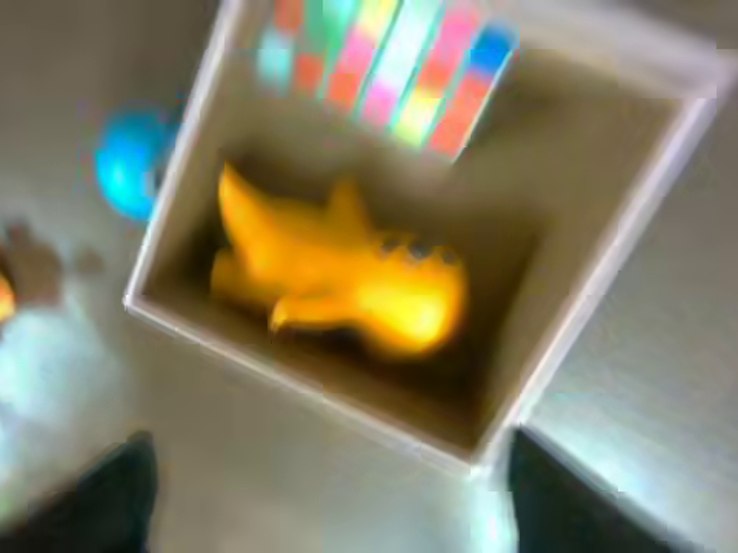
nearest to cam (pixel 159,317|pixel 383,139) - Pixel 159,317
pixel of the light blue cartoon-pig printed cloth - Light blue cartoon-pig printed cloth not visible
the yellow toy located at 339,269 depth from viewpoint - 250 millimeters
